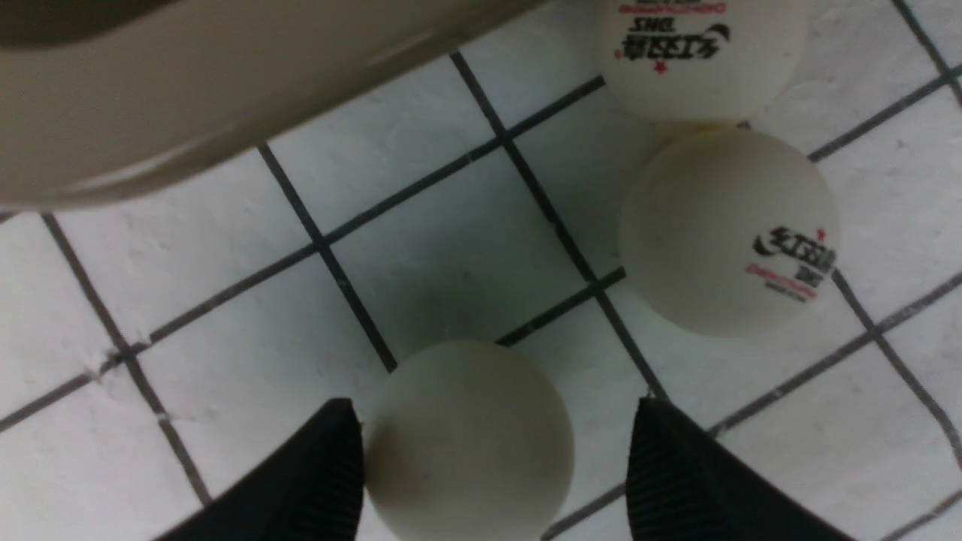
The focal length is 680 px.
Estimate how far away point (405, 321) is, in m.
0.147
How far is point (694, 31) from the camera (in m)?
0.119
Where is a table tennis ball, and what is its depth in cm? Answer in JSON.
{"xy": [469, 438], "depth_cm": 11.1}
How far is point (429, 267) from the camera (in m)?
0.149
